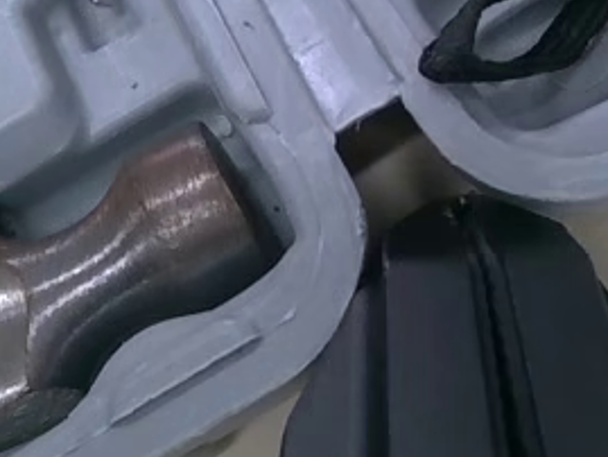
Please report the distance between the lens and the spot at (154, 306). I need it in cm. Around 9.2 centimetres.
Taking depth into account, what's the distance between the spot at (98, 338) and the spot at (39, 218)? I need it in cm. Straight line: 2.0 centimetres.
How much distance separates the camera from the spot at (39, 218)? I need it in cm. Looks like 10.6 centimetres.
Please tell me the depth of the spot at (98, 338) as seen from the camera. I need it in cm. It's about 9.4 centimetres away.
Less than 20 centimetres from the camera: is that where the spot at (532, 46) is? Yes
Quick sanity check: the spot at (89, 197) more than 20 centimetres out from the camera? No
